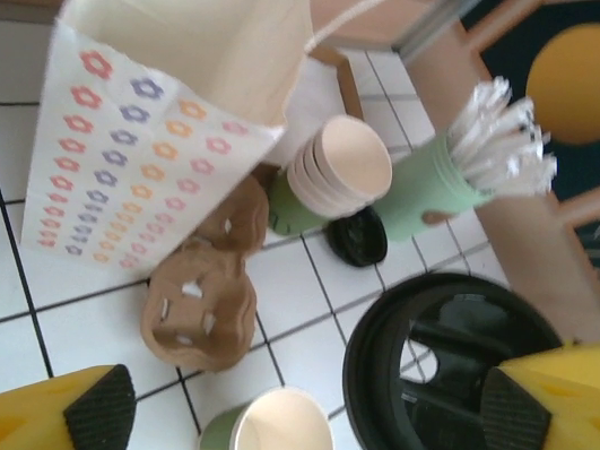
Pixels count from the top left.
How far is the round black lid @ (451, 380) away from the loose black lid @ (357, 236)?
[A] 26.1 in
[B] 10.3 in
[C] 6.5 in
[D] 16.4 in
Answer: D
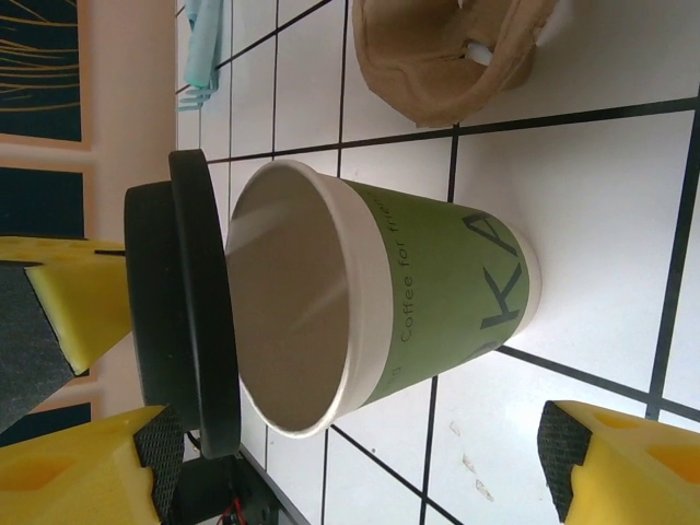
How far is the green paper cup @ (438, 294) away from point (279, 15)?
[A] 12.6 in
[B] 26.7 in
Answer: A
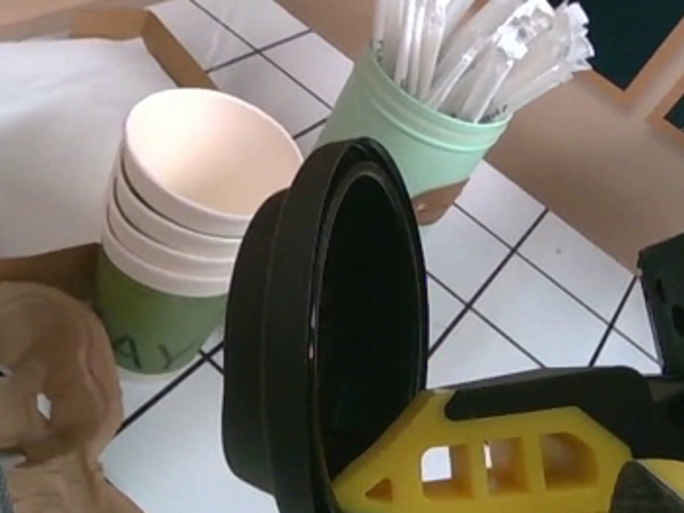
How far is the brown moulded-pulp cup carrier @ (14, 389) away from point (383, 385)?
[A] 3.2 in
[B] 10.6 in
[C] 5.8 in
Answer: B
